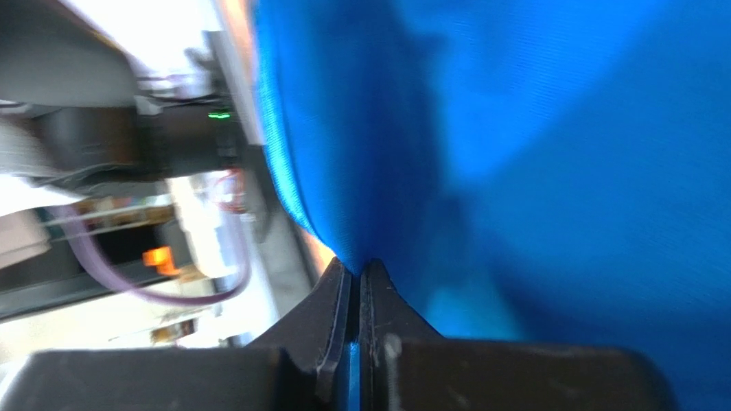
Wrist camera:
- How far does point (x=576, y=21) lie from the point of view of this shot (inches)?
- 3.7 in.
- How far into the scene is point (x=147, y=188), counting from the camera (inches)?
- 13.9 in.
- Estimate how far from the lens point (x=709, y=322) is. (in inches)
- 3.6 in.
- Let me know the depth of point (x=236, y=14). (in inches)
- 13.5 in.
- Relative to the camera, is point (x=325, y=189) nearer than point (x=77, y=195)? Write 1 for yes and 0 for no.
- 1
